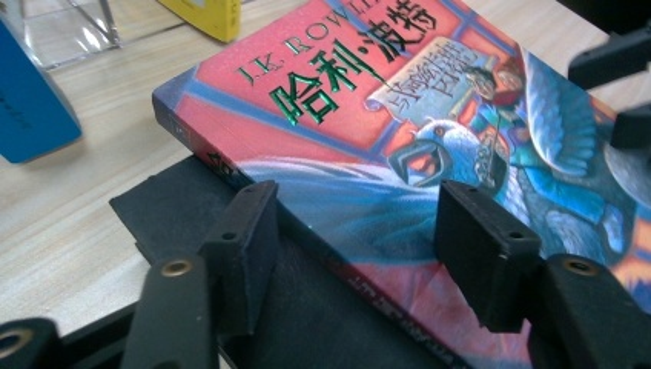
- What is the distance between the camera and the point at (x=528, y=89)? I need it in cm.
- 16.4 cm
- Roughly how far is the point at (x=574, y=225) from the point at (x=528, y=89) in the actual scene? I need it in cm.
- 7.8 cm
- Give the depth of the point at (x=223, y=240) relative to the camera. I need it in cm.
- 6.6 cm
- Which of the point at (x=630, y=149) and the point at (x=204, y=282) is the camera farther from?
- the point at (x=630, y=149)
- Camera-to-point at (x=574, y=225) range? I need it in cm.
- 11.6 cm
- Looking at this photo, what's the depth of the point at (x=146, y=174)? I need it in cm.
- 15.6 cm
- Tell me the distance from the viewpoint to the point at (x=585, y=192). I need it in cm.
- 13.9 cm
